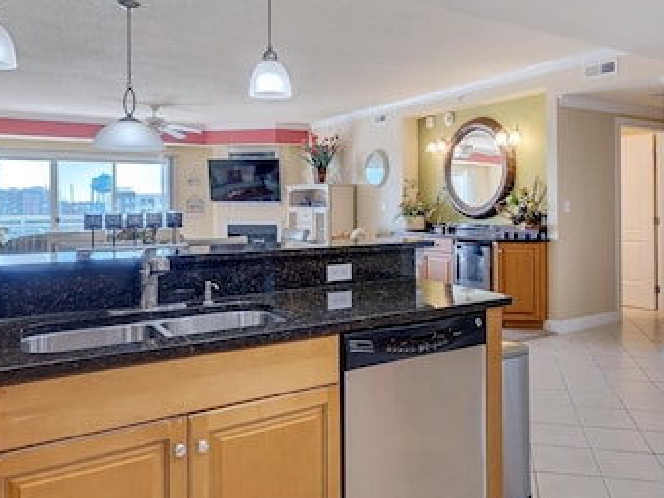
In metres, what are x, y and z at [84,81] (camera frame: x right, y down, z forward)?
(-2.55, -1.77, 5.91)

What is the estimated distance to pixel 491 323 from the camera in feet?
6.92

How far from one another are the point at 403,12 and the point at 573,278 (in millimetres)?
3106

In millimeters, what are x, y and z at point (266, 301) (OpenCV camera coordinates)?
(-241, 194, 2206)

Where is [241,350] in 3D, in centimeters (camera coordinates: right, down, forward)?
(-25, 28, 165)

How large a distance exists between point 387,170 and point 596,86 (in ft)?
10.6

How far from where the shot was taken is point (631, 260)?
6357 mm

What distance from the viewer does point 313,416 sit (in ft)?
5.87

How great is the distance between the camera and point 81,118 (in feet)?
27.4

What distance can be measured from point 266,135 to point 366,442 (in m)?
7.71

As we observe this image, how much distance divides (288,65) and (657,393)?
3962 mm

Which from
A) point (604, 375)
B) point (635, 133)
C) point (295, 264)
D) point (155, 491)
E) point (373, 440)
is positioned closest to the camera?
point (155, 491)

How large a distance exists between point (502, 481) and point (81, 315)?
170cm

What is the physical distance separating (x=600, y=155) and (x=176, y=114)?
19.0 feet

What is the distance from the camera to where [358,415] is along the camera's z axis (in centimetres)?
186

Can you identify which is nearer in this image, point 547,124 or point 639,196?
point 547,124

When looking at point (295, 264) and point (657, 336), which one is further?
point (657, 336)

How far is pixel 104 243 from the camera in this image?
15.3ft

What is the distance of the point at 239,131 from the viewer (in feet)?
30.2

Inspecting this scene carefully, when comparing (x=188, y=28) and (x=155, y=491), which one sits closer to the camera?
(x=155, y=491)

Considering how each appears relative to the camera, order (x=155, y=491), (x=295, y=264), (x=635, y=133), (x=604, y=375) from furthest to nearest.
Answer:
(x=635, y=133) > (x=604, y=375) > (x=295, y=264) > (x=155, y=491)

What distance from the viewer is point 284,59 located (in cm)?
481

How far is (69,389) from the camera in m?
1.46
